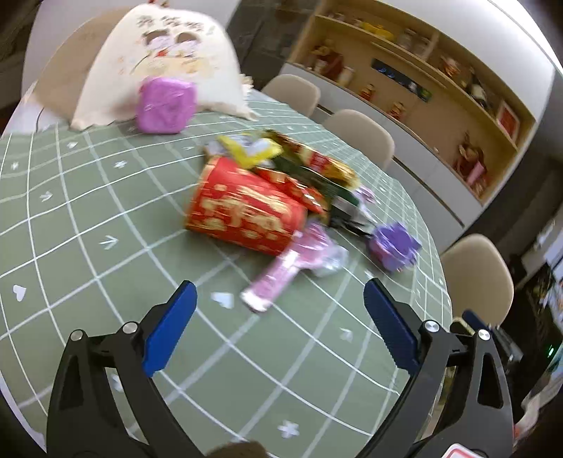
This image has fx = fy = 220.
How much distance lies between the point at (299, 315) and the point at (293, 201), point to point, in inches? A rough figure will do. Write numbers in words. Four inches.
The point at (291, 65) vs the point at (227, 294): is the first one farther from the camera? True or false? True.
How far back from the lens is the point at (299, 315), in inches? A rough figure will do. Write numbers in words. Seven inches.
